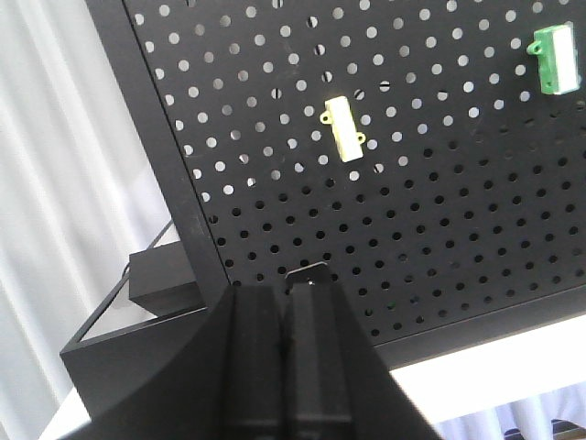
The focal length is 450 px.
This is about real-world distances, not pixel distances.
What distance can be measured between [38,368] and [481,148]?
44.66 inches

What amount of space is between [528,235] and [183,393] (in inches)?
11.05

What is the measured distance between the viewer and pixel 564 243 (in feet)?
0.96

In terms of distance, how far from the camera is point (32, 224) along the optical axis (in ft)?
3.27

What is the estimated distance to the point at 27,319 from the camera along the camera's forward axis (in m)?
1.04

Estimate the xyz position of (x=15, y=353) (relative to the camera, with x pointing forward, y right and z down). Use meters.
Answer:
(1.057, -0.625, 0.358)

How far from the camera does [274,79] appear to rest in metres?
0.26

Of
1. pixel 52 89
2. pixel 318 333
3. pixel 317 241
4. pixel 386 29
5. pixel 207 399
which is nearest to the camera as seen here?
pixel 207 399

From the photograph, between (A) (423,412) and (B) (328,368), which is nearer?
(B) (328,368)

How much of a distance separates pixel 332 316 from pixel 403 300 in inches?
8.70

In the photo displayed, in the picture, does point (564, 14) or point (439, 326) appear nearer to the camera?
point (564, 14)

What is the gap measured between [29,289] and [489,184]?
3.423 ft

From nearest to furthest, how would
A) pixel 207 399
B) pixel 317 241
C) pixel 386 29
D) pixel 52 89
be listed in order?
pixel 207 399
pixel 386 29
pixel 317 241
pixel 52 89

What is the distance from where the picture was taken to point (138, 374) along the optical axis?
1.117 ft

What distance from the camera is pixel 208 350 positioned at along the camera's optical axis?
7.8 centimetres

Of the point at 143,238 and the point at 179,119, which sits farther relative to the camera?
the point at 143,238

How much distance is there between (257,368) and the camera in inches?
3.12

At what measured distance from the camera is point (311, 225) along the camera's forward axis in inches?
11.25

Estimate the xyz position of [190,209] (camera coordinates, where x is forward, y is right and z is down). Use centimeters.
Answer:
(27.9, -5.7, 0.6)

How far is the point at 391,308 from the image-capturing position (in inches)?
11.89

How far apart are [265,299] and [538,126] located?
24.3 centimetres

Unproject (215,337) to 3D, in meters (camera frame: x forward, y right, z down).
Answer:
(0.082, -0.012, 0.025)

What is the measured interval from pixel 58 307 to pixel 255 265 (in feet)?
3.02
